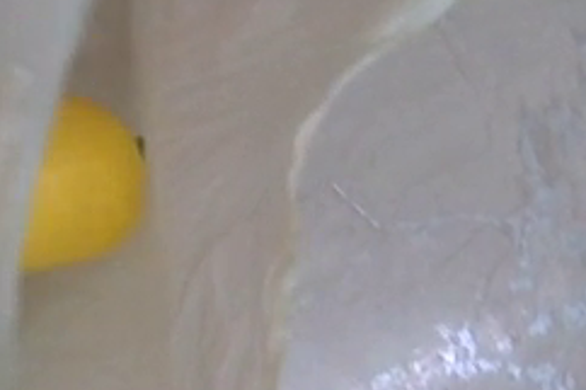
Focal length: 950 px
> For the yellow fruit at (85, 182) to end up horizontally centred in the image, which way sideways does it need to move?
right
> Check this for me: is the yellow fruit at (85, 182) narrower than 10 millimetres? (yes/no)
no
